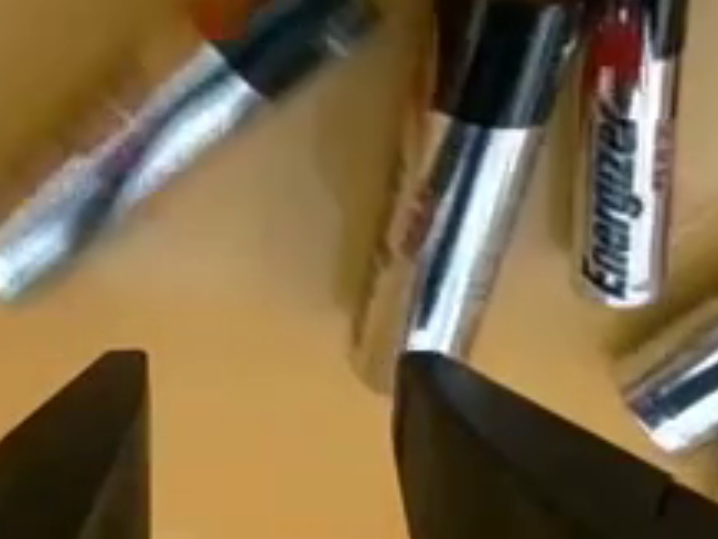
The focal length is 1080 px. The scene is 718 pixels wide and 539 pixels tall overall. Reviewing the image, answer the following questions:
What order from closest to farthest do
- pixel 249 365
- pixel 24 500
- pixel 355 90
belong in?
1. pixel 24 500
2. pixel 355 90
3. pixel 249 365

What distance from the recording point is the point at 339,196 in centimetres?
13.3

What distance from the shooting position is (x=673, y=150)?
0.133 meters

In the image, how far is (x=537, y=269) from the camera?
14.4 cm

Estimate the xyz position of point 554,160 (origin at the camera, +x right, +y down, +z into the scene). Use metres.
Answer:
(0.023, -0.013, 0.134)

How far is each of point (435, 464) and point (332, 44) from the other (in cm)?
4.7

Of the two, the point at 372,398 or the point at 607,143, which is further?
the point at 372,398

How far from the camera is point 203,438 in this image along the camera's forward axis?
0.500 ft

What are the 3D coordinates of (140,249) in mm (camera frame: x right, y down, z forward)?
(-28, -2, 133)

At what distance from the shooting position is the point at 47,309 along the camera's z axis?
135 mm

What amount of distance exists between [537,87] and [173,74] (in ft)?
0.131

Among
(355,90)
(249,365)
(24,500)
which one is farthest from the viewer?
(249,365)

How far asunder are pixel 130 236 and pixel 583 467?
0.067 m

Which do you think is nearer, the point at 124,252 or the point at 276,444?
the point at 124,252

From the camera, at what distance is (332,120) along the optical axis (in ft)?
0.415

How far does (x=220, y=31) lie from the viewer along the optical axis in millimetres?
114

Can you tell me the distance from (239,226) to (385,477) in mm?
50

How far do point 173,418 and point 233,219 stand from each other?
0.110 feet

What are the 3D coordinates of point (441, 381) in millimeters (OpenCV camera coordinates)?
(7, 10, 102)

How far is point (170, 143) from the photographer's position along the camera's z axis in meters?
0.120

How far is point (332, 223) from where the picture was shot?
13.5cm
